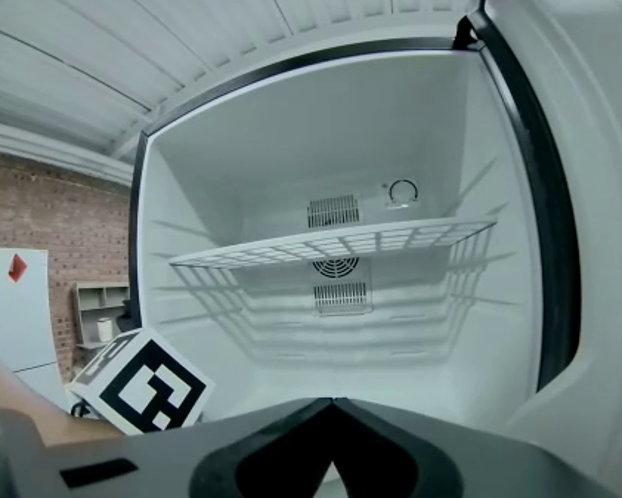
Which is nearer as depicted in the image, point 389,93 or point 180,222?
point 389,93

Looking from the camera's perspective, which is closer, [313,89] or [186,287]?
[313,89]

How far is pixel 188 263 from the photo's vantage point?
27.1cm

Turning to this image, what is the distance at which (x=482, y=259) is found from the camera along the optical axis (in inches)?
7.42

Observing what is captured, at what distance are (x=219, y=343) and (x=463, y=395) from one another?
36.7cm

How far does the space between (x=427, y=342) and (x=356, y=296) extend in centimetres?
14.1

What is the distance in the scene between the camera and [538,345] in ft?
0.327

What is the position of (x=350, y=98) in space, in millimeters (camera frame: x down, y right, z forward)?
(-162, 39, 218)

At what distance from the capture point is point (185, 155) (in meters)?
0.279

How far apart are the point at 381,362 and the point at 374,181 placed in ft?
1.009

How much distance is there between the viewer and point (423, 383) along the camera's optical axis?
11.61 inches

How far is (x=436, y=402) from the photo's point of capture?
26.0 cm

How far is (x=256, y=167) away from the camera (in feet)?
1.098

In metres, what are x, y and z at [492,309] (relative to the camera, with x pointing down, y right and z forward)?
(0.053, 0.175, 0.167)

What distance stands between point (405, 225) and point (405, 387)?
0.289 m

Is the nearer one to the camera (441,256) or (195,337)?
(195,337)

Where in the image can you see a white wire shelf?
(339, 243)

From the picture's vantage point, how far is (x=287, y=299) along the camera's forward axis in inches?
15.22
